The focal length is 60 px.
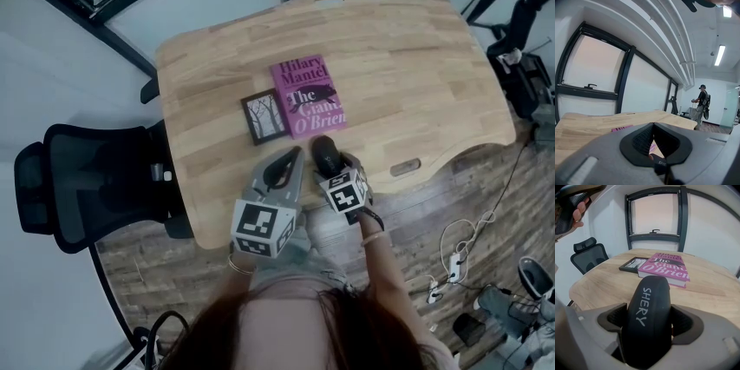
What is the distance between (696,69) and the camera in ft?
9.863

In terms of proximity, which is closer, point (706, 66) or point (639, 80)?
point (639, 80)

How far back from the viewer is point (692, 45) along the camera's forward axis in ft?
5.389

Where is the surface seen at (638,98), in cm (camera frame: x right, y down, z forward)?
(-20.5, 13.5, 127.4)

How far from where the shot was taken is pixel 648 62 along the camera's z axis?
130.8 cm

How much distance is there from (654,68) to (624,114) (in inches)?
52.15

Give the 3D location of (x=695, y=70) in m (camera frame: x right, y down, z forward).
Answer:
(3.088, -1.421, 3.036)

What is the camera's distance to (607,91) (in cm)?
82.6

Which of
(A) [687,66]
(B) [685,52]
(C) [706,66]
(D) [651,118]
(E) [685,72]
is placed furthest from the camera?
(C) [706,66]

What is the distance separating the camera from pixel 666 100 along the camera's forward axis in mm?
2169

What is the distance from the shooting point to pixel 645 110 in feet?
4.836

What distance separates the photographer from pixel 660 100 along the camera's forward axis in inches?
75.36

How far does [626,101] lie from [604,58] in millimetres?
815

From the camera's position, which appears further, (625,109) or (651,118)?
(625,109)

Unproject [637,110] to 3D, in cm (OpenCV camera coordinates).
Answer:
(-23.2, 39.4, 129.1)

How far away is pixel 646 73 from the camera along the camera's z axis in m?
1.350

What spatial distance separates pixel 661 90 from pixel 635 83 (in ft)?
3.323

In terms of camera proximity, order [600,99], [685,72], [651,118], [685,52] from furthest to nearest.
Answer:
[685,72]
[685,52]
[600,99]
[651,118]

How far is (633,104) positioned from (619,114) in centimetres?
56.4

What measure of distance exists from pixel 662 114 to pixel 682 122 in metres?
0.353

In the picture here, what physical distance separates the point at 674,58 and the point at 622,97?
1517mm

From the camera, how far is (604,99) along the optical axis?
2.564ft
